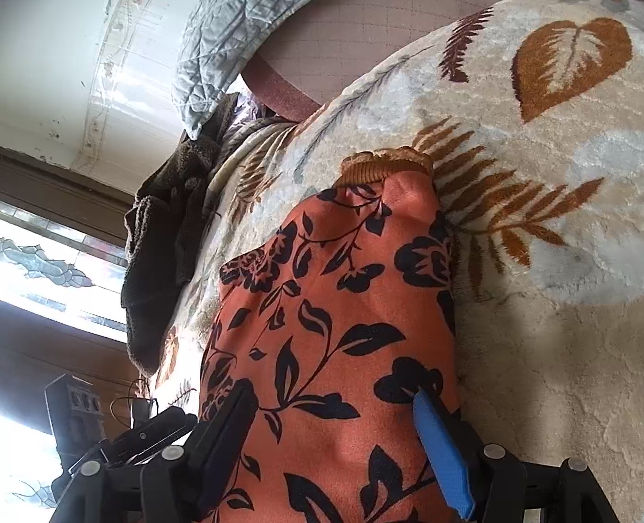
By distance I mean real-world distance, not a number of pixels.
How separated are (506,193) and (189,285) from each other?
565 millimetres

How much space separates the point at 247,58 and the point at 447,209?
419mm

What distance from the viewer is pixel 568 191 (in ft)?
0.42

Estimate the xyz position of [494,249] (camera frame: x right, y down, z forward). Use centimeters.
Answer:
(9.5, -1.0, 15.0)

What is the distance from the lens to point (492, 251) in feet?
0.49

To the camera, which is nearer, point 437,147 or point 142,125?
point 437,147

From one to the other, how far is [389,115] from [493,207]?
17.6cm

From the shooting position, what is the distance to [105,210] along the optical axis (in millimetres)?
1030

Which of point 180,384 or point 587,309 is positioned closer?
point 587,309

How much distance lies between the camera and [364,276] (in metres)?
0.17

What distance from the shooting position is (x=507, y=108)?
17.8cm

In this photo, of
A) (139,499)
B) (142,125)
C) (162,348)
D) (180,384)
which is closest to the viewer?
(139,499)

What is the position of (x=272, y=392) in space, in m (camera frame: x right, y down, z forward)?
(-0.030, 0.076, 0.164)

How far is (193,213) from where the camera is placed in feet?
2.01

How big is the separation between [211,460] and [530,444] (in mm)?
130

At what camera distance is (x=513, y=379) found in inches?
4.49

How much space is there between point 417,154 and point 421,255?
81 mm

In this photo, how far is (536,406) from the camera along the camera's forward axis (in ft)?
0.33

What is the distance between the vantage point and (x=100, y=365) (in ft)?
2.77

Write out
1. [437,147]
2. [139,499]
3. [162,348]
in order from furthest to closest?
[162,348], [437,147], [139,499]

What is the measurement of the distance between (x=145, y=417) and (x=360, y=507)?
2.045 feet

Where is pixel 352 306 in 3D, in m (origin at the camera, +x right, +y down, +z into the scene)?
(0.016, 0.024, 0.158)

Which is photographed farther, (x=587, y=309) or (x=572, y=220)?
(x=572, y=220)
